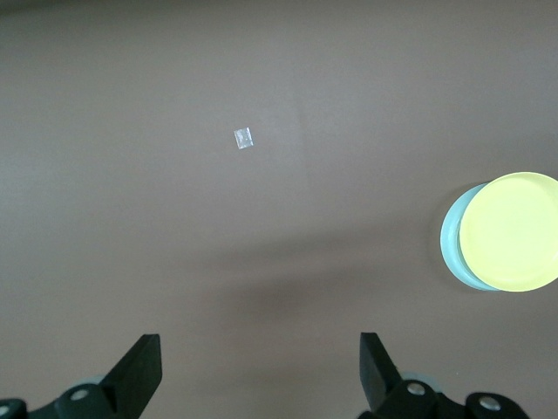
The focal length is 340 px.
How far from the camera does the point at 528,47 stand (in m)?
0.502

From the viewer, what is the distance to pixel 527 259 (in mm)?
490

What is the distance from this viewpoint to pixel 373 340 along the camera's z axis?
139mm

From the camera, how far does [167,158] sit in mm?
538

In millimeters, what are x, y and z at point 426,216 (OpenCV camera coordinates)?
(234, 6, 542)

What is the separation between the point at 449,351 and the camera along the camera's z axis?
574 millimetres

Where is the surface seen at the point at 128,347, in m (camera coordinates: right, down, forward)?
(-0.267, 0.235, 0.585)

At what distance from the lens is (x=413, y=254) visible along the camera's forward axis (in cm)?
55.2

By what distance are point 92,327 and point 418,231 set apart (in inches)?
22.69

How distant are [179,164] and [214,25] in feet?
0.712

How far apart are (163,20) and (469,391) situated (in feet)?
2.591

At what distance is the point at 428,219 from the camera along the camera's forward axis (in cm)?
54.3

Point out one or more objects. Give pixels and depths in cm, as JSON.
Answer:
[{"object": "yellow plate", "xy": [510, 232], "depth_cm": 48.5}]

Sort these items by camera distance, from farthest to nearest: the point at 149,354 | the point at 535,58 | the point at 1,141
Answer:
the point at 1,141 > the point at 535,58 > the point at 149,354

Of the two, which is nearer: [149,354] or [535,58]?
[149,354]

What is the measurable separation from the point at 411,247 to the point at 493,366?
257mm

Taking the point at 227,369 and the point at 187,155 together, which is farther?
the point at 227,369

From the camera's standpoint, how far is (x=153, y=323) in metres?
0.580
